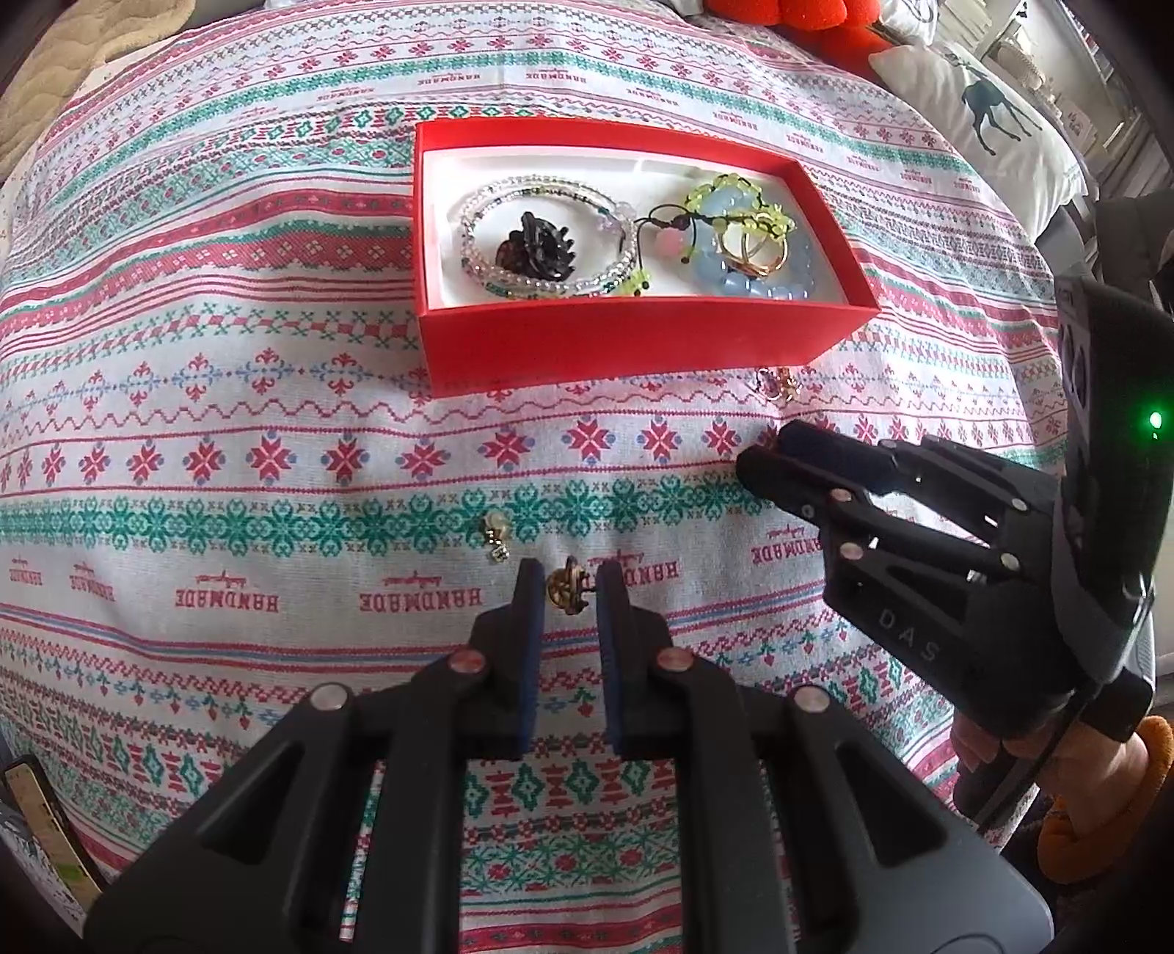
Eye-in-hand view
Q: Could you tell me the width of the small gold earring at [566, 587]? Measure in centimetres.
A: 1.6 centimetres
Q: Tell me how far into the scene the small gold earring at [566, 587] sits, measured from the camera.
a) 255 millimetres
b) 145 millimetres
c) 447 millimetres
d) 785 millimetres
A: b) 145 millimetres
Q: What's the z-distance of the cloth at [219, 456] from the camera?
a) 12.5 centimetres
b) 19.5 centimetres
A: a) 12.5 centimetres
